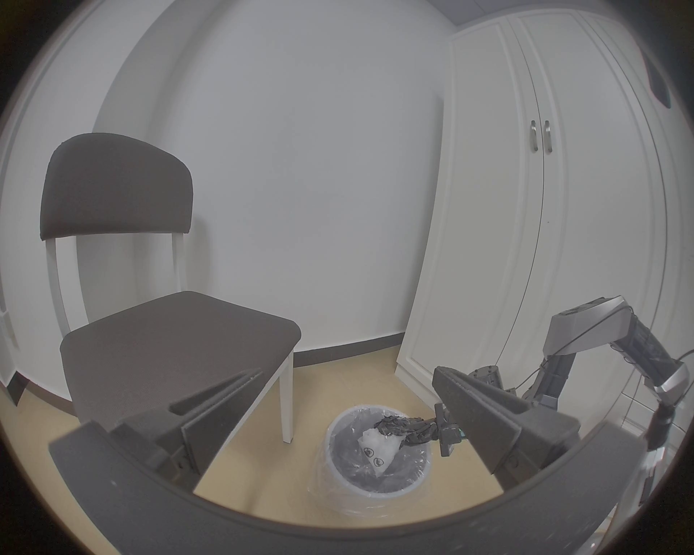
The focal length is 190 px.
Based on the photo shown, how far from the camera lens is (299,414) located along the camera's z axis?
0.567 metres

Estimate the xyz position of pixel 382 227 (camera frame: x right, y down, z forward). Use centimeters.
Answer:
(16.0, -22.8, 82.6)

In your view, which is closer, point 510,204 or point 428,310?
point 510,204

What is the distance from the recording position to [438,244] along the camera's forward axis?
2.145ft

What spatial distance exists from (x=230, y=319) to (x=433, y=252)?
682mm

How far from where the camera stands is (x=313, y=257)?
708 mm

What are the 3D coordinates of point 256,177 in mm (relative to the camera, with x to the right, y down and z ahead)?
(-299, -327, 529)

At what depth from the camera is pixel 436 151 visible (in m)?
0.860

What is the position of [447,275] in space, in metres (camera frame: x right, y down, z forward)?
(0.359, -0.008, 0.621)

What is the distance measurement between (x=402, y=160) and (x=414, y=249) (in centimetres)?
45.5

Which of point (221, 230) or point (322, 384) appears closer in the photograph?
point (221, 230)

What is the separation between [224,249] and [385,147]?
0.772 metres

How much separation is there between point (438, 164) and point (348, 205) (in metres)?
0.646

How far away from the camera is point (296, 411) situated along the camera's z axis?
1.886 ft

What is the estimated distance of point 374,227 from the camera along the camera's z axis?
0.806 metres

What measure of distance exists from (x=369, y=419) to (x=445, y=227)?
26.17 inches

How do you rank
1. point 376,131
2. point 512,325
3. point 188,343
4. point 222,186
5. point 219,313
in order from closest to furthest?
point 188,343, point 219,313, point 512,325, point 222,186, point 376,131

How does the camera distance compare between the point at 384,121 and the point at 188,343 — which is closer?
the point at 188,343

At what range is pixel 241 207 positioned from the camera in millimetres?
536

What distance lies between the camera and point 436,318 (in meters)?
0.659

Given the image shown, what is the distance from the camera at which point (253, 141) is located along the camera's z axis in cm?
48.7

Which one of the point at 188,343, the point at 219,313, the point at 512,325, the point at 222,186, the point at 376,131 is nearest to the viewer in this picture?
the point at 188,343

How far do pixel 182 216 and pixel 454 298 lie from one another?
861 millimetres
